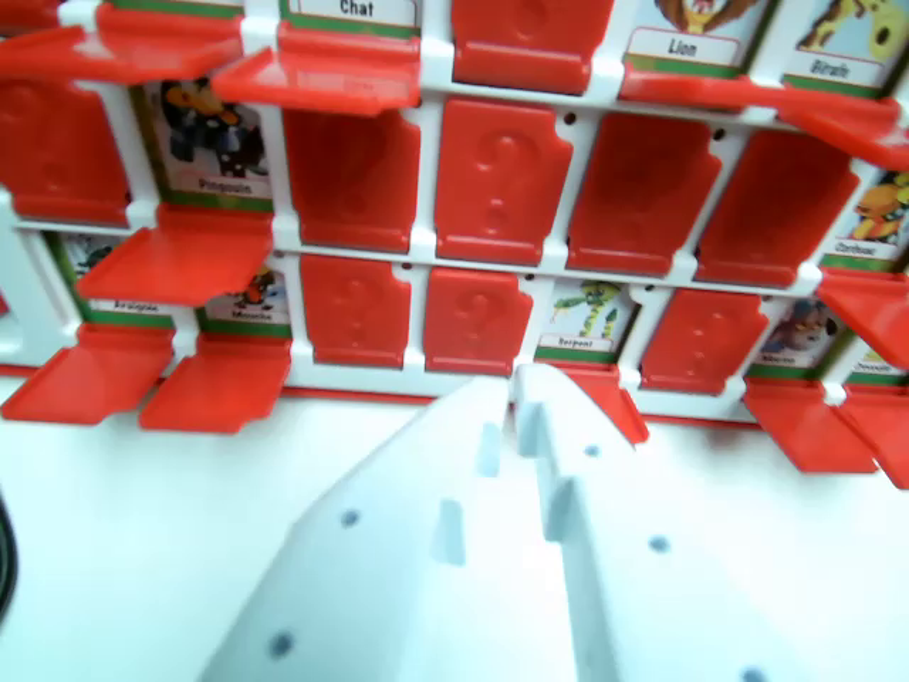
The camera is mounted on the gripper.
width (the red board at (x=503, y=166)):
2.6 centimetres
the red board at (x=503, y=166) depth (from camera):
10.3 centimetres
